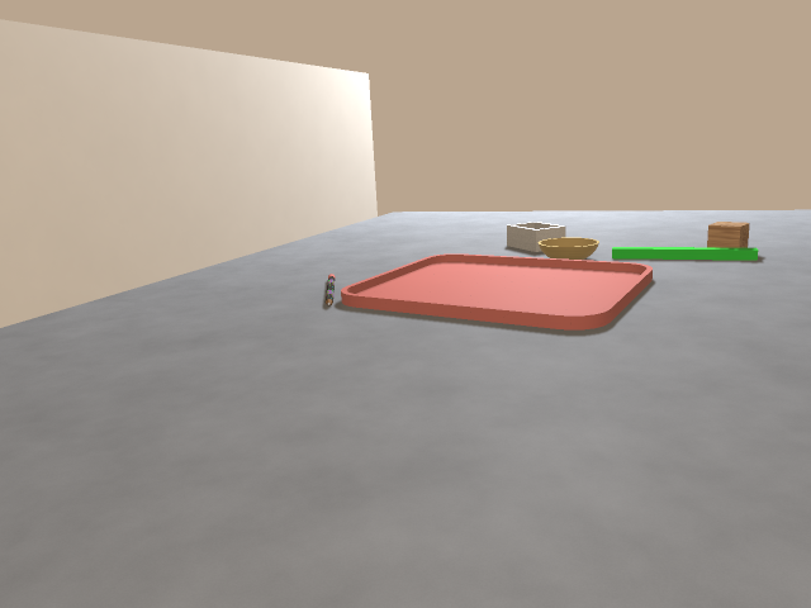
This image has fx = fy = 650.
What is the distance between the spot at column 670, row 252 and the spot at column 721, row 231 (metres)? 0.074
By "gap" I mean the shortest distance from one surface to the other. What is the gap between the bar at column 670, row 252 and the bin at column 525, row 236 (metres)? 0.099
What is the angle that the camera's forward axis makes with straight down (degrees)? 76
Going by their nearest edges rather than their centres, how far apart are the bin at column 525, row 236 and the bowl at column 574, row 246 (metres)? 0.038
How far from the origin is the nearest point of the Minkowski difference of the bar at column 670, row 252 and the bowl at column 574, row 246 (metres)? 0.020
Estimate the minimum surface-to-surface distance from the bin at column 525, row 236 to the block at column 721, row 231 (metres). 0.200
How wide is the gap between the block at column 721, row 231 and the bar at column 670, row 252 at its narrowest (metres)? 0.006
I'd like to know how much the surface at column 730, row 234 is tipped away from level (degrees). 90
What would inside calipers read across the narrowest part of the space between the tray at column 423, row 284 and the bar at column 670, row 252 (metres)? 0.086
